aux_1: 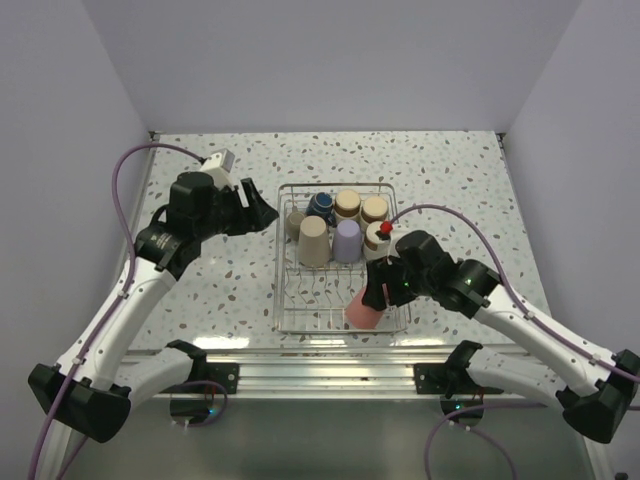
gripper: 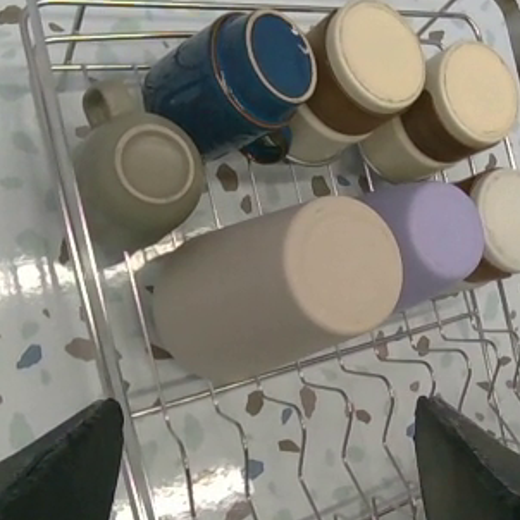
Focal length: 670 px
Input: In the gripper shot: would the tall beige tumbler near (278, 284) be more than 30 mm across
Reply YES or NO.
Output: YES.
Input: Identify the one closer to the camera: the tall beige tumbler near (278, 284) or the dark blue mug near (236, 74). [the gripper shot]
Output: The tall beige tumbler.
